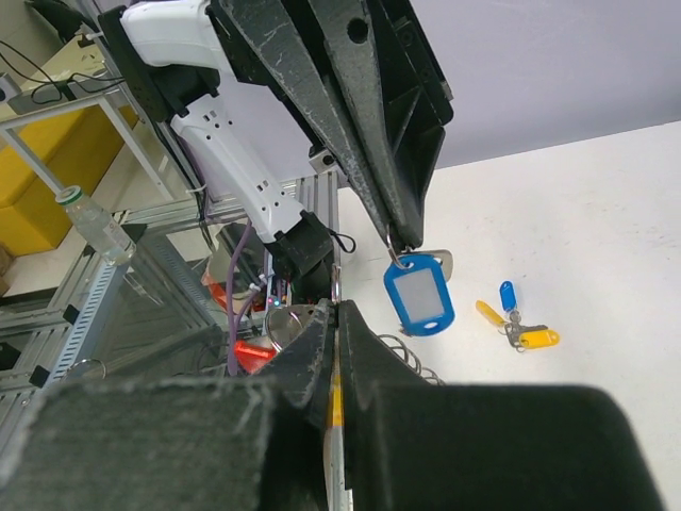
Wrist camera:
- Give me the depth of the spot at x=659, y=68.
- 28.8 in
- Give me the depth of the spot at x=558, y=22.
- 26.5 in
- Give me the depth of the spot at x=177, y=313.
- 42.6 in
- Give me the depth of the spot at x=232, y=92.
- 29.4 in
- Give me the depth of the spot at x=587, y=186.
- 27.0 in
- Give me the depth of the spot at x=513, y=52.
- 27.8 in
